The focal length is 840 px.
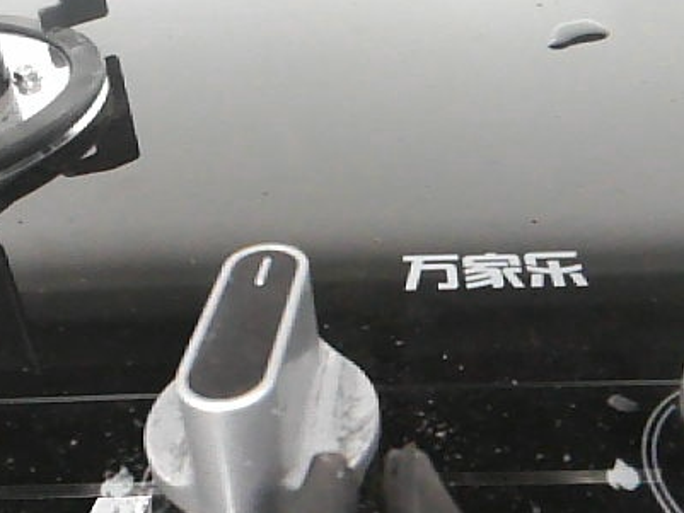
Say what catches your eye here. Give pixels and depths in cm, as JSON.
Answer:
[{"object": "silver knob", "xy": [258, 394], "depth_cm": 13.7}]

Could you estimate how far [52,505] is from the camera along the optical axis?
0.173 metres

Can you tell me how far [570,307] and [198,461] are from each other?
0.111 meters

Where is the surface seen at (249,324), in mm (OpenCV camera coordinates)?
(-17, 12, 151)

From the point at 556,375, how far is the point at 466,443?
30 mm

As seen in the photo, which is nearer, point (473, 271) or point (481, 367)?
point (481, 367)

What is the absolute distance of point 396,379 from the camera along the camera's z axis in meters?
0.196

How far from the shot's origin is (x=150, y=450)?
15.8 cm

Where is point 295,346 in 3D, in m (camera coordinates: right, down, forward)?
(-0.008, 0.016, 0.151)

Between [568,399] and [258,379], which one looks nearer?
[258,379]

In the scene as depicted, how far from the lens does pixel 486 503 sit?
6.47 inches

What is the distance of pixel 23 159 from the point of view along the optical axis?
29.5 cm

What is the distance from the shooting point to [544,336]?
205 millimetres

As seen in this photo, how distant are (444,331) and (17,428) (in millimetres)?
102

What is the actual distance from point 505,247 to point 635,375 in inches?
2.37

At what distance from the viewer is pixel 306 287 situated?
0.161 metres

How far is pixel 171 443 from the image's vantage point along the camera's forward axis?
0.157m

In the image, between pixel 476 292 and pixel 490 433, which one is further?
pixel 476 292
